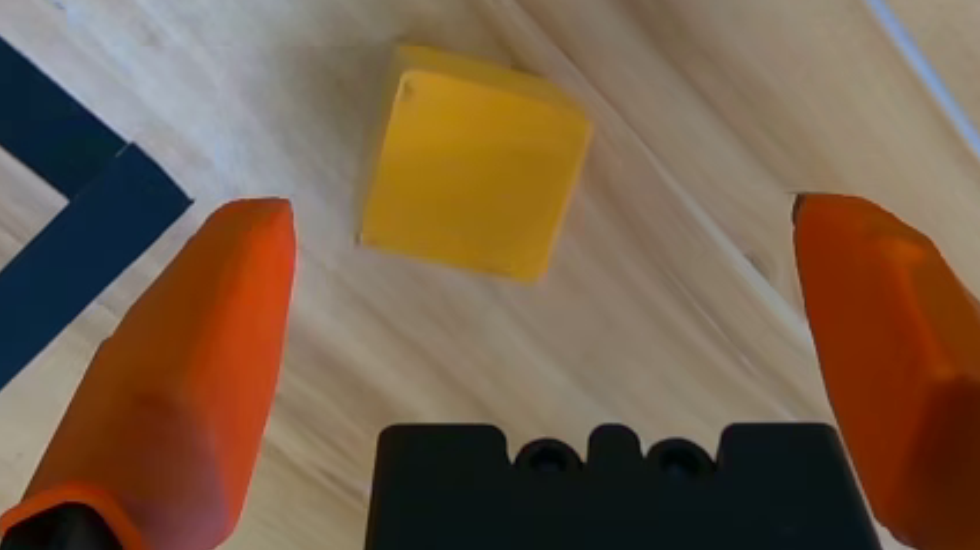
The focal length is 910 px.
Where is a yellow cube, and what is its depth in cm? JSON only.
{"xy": [481, 144], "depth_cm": 18.0}
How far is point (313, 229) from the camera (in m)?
0.221
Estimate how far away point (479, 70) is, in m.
0.198
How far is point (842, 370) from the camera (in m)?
0.131
